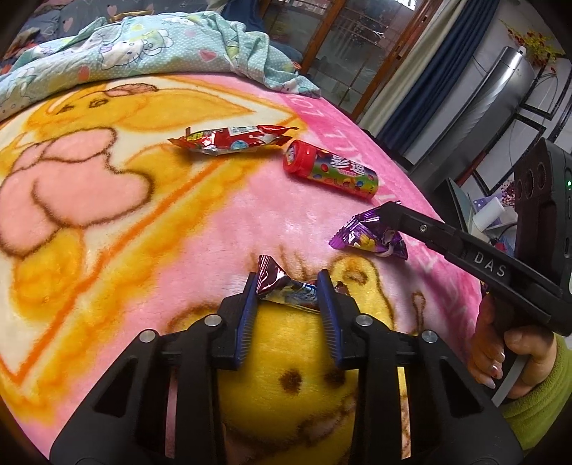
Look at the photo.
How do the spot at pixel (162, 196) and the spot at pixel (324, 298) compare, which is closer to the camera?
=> The spot at pixel (324, 298).
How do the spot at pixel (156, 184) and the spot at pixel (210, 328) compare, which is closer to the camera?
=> The spot at pixel (210, 328).
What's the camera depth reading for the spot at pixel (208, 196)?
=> Roughly 147 mm.
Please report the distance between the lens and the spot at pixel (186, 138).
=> Roughly 151 mm.
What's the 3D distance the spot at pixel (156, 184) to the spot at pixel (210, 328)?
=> Roughly 112 mm.
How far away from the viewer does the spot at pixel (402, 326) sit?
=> Roughly 144 mm.
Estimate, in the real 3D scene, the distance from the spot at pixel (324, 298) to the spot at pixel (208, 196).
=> Roughly 103 mm.
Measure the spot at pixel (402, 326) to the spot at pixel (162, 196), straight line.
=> Roughly 202 mm.
